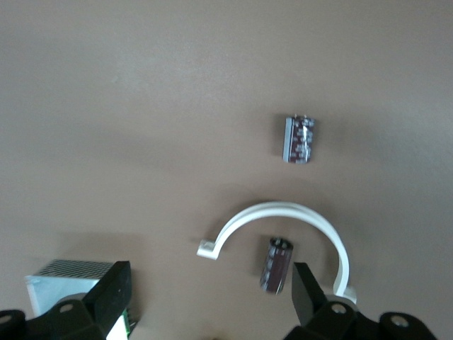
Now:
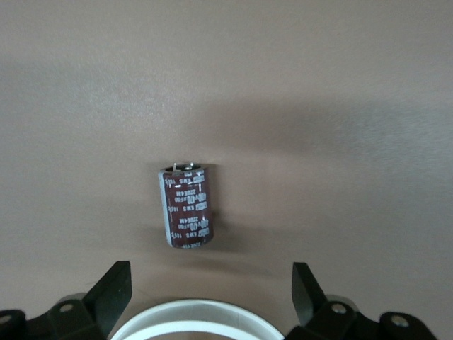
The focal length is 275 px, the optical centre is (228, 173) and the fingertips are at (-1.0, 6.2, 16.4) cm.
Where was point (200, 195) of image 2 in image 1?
[310, 134]
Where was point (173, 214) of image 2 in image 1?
[293, 142]
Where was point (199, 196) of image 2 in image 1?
[309, 134]
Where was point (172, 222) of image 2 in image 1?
[292, 147]
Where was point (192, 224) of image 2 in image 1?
[303, 149]
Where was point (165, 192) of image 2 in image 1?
[292, 128]
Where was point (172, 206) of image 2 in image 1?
[294, 137]
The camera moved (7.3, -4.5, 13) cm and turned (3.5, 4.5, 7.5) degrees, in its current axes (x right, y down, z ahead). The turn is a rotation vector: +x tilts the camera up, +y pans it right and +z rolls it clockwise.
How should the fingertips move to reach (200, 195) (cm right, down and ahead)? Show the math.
Same point in image 1: (310, 134)
Lens distortion: small
With the camera's turn undone = (310, 134) rotated by (-3.5, -4.5, -7.5) degrees = (282, 143)
Parallax in x = 282 − 200 = 82 px
Pixels from centre = 282 − 228 = 54 px
Depth = (focal length × move right − pixels from centre × move ahead) / parallax = (275 × 7.3 − 54 × 13) / 82 = (2007.5 − 702) / 82 = 1305.5 / 82 = 15.9 cm
Right of the camera = (x − centre x) × depth / focal length = (200 − 228) × 15.9 / 275 = -1.6 cm
Down from the camera = (y − centre y) × depth / focal length = (195 − 173) × 15.9 / 275 = 1.3 cm
Offset = (right, down, depth) − fingertips = (-1.6, 1.3, 15.9) − (-1.0, 6.2, 16.4) = (-0.6, -4.9, -0.5) cm
Between the fingers? no
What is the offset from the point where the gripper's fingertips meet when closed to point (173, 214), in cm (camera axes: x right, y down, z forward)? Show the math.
Same point in image 1: (293, 142)
Lens distortion: small
With the camera's turn undone = (293, 142) rotated by (-3.5, -4.5, -7.5) degrees = (267, 153)
Parallax in x = 267 − 173 = 94 px
Pixels from centre = 267 − 228 = 39 px
Depth = (focal length × move right − pixels from centre × move ahead) / parallax = (275 × 7.3 − 39 × 13) / 94 = (2007.5 − 507) / 94 = 1500.5 / 94 = 16.0 cm
Right of the camera = (x − centre x) × depth / focal length = (173 − 228) × 16.0 / 275 = -3.2 cm
Down from the camera = (y − centre y) × depth / focal length = (214 − 173) × 16.0 / 275 = 2.4 cm
Offset = (right, down, depth) − fingertips = (-3.2, 2.4, 16.0) − (-1.0, 6.2, 16.4) = (-2.2, -3.8, -0.4) cm
Between the fingers? no
